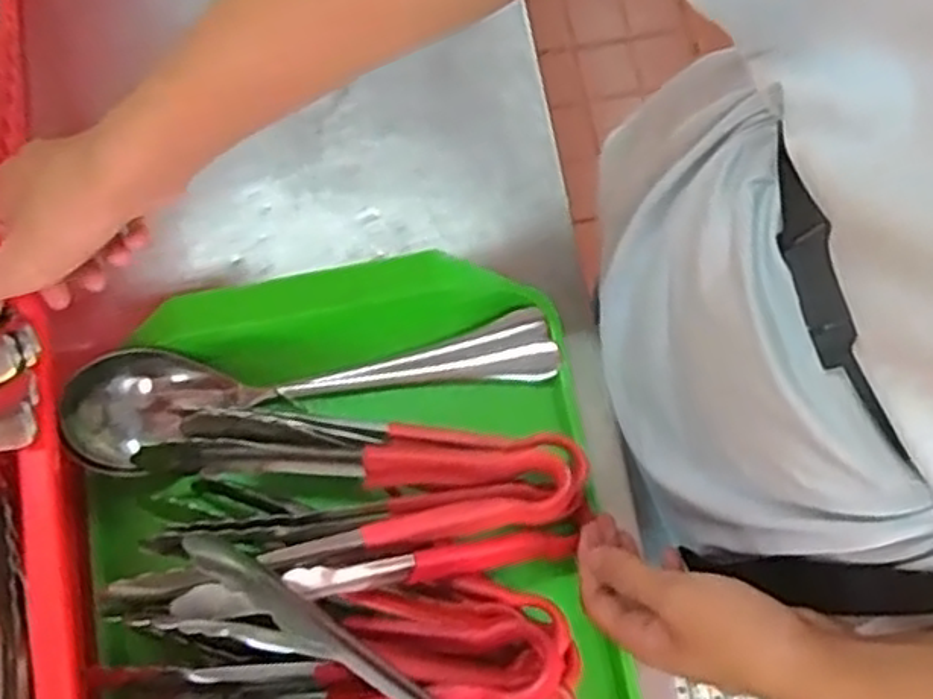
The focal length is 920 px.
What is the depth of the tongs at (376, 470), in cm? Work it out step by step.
Endpoints: (134, 462), (582, 497)
Real size ≈ 24.4 cm
Apparent size = √((582 - 134)² + (497 - 462)²) = 449 px
Depth = focal length · real size / apparent size = 920 · 24.4 / 449 = 50.0 cm
